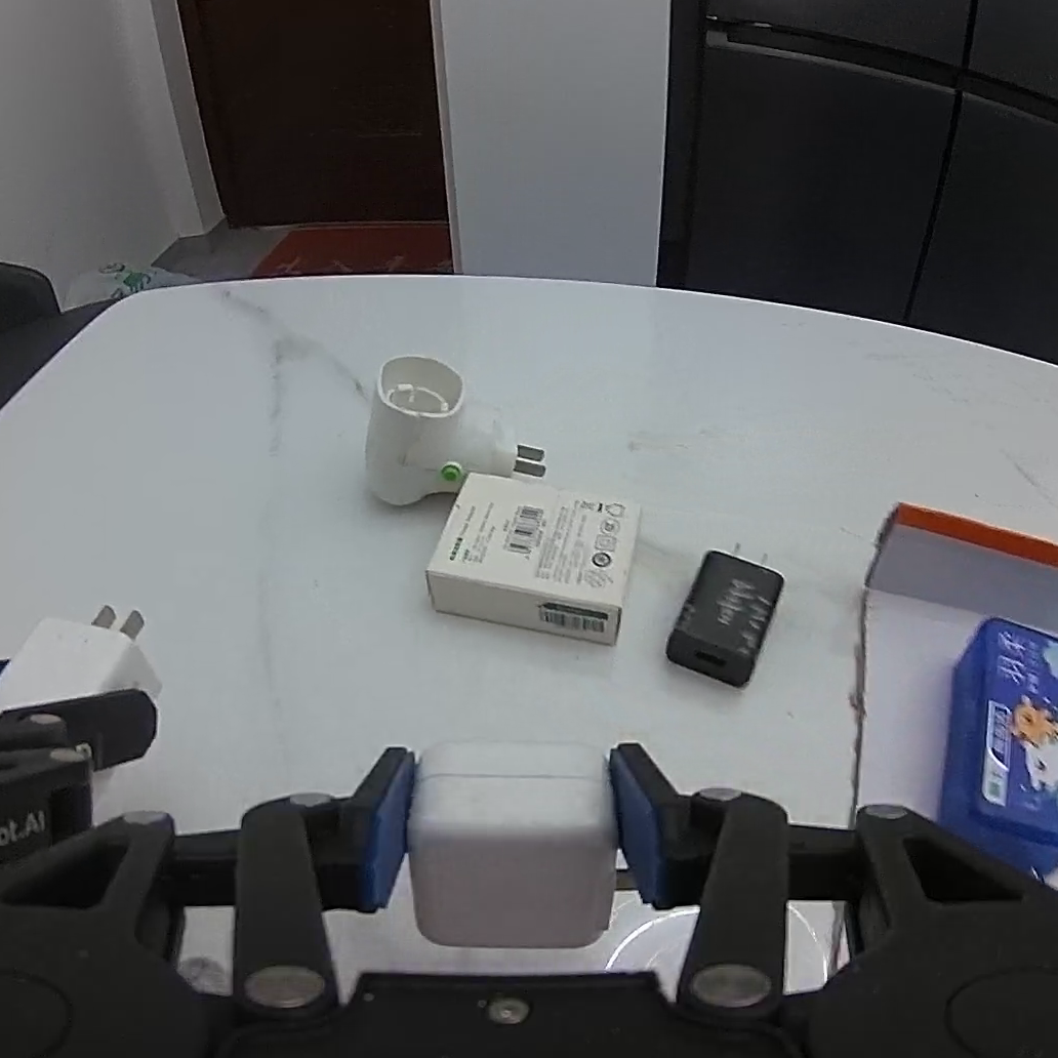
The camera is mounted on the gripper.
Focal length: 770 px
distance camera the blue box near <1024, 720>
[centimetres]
22.4 centimetres.
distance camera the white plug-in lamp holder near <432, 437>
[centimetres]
31.0 centimetres.
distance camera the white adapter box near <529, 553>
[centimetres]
29.6 centimetres.
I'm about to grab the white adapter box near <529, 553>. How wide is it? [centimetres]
7.4 centimetres.
